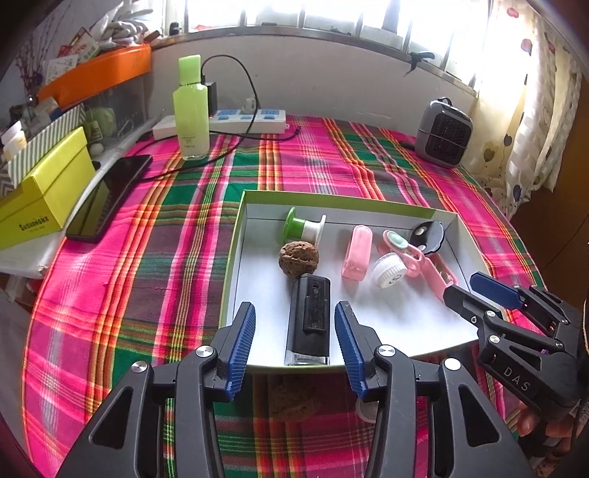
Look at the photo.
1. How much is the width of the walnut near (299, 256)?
3.1 cm.
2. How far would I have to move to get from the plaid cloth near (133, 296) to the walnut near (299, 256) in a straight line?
14.6 cm.
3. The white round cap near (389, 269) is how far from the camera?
17.0 cm.
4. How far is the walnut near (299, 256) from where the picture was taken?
16.7 cm.
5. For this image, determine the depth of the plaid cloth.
15.6 cm.
